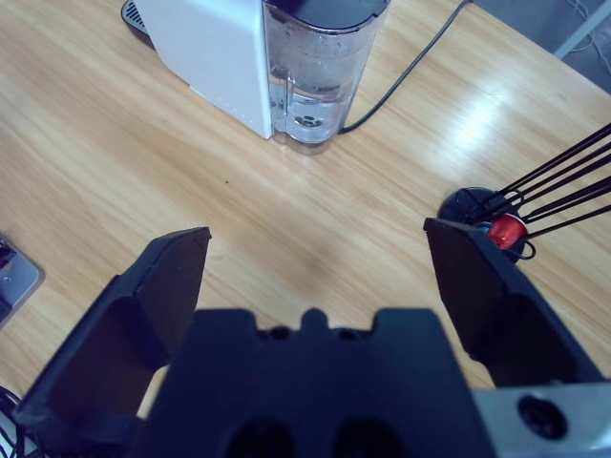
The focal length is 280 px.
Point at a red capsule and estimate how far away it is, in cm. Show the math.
Pixel: (505, 231)
Edges: (497, 218), (516, 241)
Apparent span = √((516 - 497)² + (241 - 218)²) = 30 px
Physical span ≈ 2.9 cm
Distance = focal length × physical span / apparent span = 280 × 2.9 / 30 = 27.1 cm
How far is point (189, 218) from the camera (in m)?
0.323
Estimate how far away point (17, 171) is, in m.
0.317
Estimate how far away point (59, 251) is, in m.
0.300
